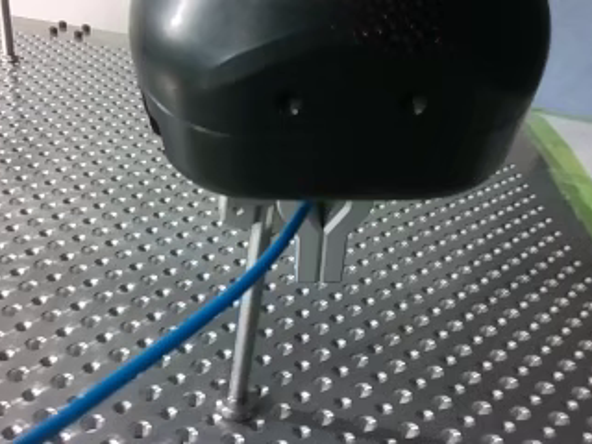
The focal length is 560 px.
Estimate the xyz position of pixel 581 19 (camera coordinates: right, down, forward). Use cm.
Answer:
(38.0, -26.9, 77.1)

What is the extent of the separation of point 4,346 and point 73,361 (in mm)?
33

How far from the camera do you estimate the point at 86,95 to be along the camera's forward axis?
53.5 centimetres

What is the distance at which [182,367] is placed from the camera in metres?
0.270

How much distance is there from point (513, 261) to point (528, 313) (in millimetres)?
62

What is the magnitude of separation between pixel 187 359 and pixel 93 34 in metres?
0.559

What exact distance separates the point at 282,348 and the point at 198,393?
2.14 inches

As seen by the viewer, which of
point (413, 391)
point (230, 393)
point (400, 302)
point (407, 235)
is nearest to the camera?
point (230, 393)

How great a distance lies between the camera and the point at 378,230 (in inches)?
16.15

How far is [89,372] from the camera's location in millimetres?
264

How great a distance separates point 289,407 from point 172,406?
0.053m

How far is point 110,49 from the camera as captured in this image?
0.660 meters

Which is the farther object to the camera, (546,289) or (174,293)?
(546,289)

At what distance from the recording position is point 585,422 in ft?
0.931

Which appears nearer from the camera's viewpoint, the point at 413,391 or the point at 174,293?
the point at 413,391

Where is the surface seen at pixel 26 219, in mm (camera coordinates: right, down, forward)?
(-170, -2, 351)

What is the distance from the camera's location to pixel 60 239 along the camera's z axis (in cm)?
33.8

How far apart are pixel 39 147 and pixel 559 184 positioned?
1.496 ft

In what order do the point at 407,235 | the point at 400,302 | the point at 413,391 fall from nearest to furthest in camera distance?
the point at 413,391, the point at 400,302, the point at 407,235

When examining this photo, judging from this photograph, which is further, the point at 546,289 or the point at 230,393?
the point at 546,289

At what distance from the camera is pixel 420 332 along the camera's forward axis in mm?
321

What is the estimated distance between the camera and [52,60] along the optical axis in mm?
598

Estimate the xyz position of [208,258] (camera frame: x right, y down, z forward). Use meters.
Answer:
(-0.055, 0.023, 0.351)
